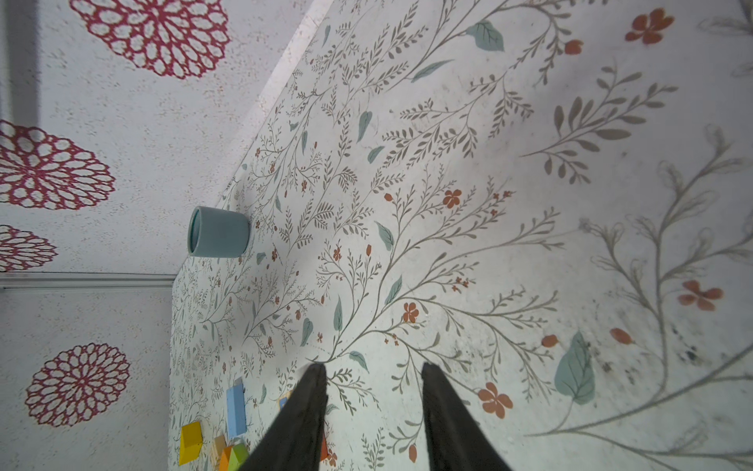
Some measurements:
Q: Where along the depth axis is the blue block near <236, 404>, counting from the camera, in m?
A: about 0.383 meters
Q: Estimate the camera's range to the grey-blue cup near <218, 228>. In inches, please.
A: about 16.2 inches
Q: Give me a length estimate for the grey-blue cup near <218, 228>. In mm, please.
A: about 104 millimeters
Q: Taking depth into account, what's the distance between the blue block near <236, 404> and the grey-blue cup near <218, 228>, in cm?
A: about 24.6 centimeters
